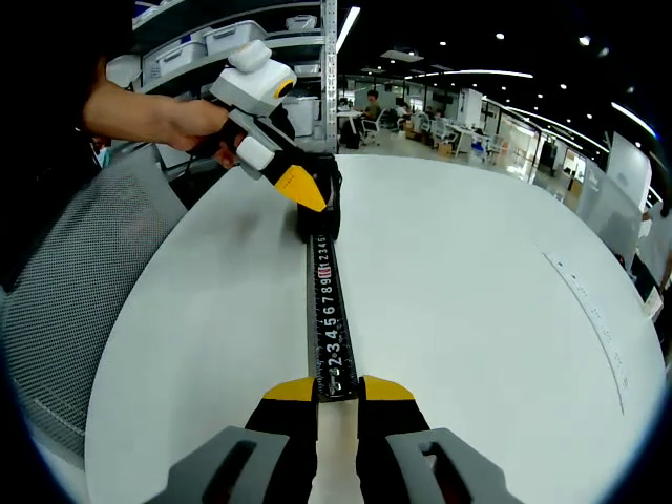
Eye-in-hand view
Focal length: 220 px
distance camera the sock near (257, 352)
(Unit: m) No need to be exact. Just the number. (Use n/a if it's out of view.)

n/a

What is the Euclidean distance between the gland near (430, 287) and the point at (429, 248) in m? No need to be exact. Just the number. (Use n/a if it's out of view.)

n/a

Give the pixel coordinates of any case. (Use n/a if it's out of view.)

(318, 211)

